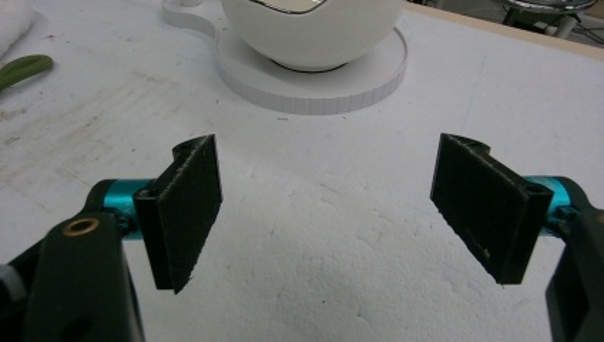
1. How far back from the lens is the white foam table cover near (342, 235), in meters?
0.164
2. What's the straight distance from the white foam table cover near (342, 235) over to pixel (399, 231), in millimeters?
31
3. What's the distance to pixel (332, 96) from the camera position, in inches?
8.7
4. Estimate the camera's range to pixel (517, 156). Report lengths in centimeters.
20.5
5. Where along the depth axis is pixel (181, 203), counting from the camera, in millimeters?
83
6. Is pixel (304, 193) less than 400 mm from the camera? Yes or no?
Yes.
